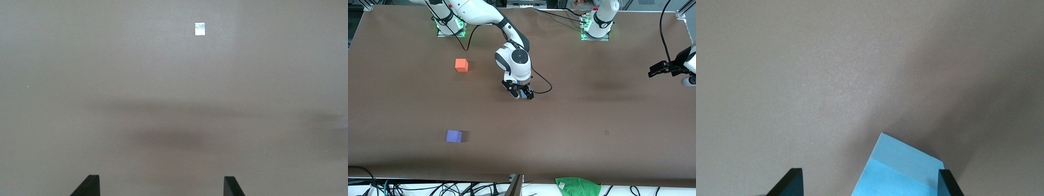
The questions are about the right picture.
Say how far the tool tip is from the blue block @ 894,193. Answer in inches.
1 inch
